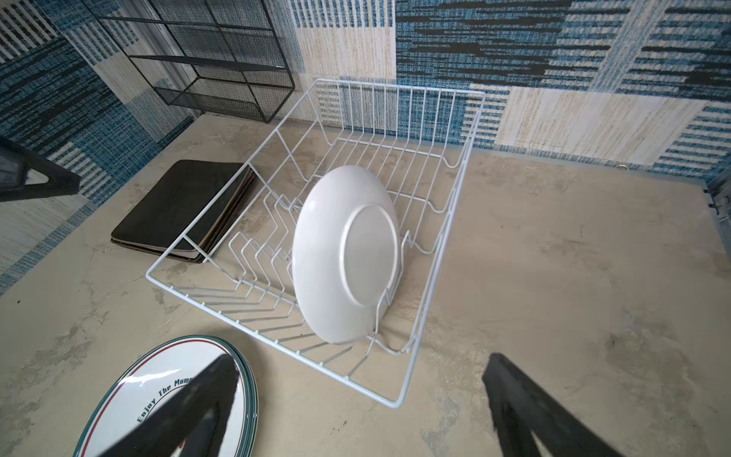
[INFO] the round white plate at [346, 232] left/right from fingers: left by 1.2 cm
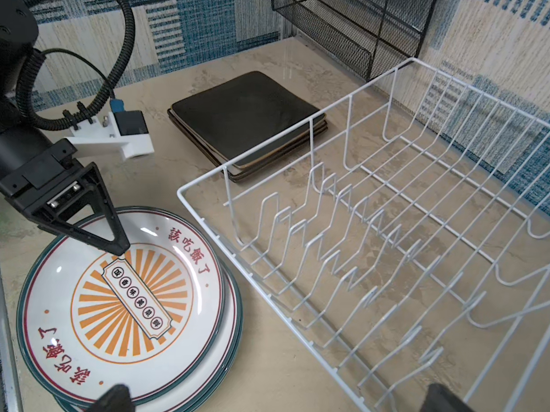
[INFO] the dish rack at [418, 240] left/right from fingers: right by 20.2 cm
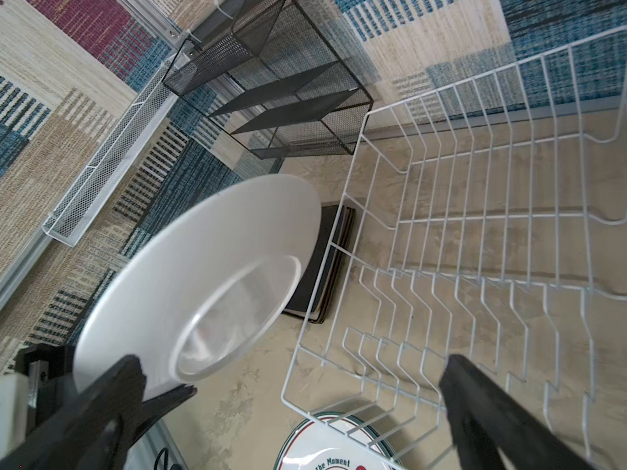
[INFO] the dish rack at [505, 251] left/right from fingers: right by 27.5 cm
